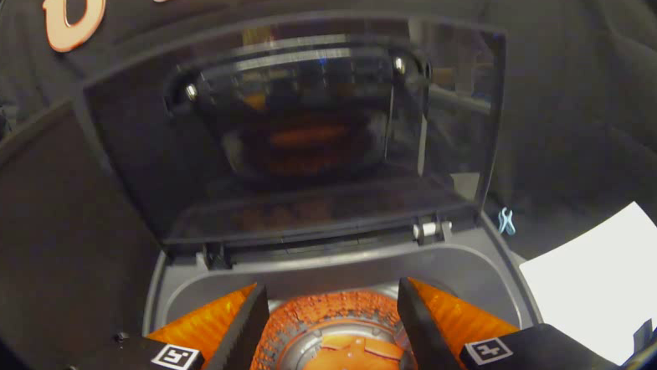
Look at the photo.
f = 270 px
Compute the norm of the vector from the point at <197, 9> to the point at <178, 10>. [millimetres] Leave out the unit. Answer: 51
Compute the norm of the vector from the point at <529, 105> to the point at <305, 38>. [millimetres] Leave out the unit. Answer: 878
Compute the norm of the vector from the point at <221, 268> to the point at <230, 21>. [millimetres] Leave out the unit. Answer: 566
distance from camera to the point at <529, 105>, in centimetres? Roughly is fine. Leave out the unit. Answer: 68
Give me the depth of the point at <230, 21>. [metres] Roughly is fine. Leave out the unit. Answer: 0.46
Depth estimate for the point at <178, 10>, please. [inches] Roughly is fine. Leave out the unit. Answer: 16
